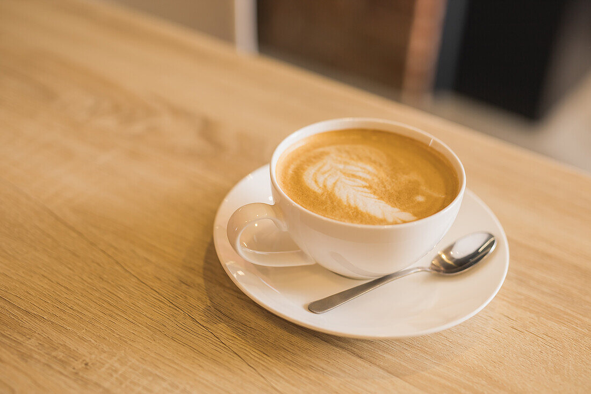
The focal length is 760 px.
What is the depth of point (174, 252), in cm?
41.9
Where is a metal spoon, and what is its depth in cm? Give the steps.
Location: (439, 265)
Edge pixels: (308, 308), (496, 241)
Apparent span = sqrt((496 - 308)^2 + (308 - 241)^2) = 200 px
Actual span: about 10.6 cm
Distance = focal length * actual span / apparent span = 760 * 10.6 / 200 = 40.3 cm
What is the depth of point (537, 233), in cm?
44.7
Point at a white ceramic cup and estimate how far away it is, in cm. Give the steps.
Location: (341, 235)
Edge pixels: (228, 235), (460, 205)
Apparent span = sqrt((460 - 228)^2 + (235 - 205)^2) = 234 px
Actual span: about 11.6 cm
Distance = focal length * actual span / apparent span = 760 * 11.6 / 234 = 37.7 cm
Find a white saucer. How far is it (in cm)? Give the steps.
Location: (376, 305)
Edge pixels: (220, 260), (495, 293)
Apparent span = sqrt((495 - 220)^2 + (293 - 260)^2) = 277 px
Actual span: about 14.1 cm
Distance = focal length * actual span / apparent span = 760 * 14.1 / 277 = 38.7 cm
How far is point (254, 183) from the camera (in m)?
0.45
